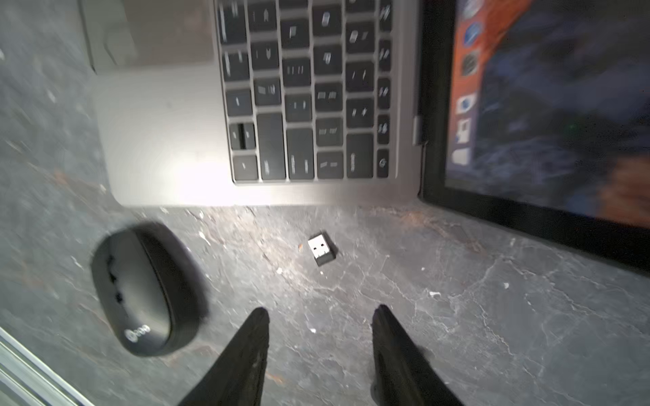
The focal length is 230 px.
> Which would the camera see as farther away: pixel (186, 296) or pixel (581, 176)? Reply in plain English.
Pixel (186, 296) is farther.
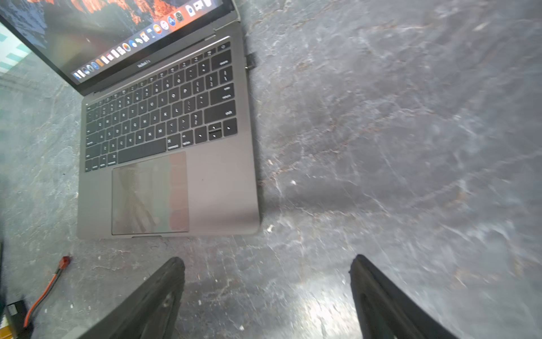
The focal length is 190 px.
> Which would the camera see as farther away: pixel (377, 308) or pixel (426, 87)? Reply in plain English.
Pixel (426, 87) is farther.
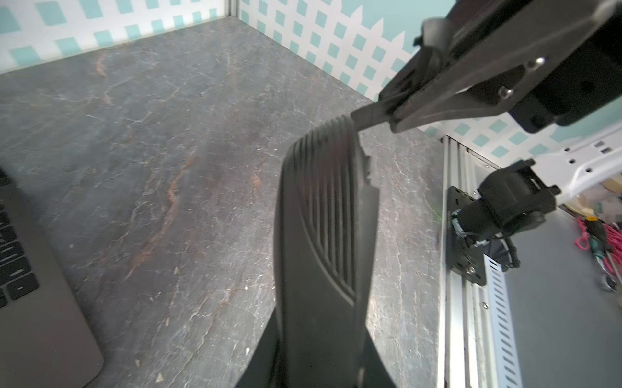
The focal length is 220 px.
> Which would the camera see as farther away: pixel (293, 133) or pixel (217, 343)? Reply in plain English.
Pixel (293, 133) is farther.
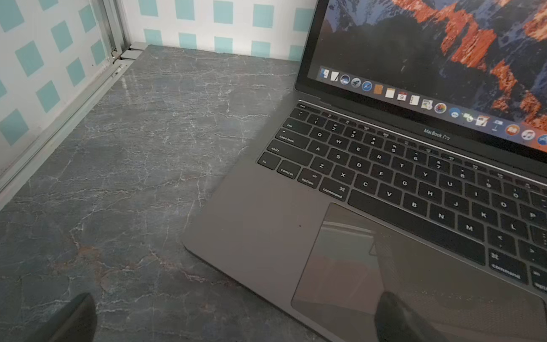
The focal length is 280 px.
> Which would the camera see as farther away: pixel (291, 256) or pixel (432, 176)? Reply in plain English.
Pixel (432, 176) is farther.
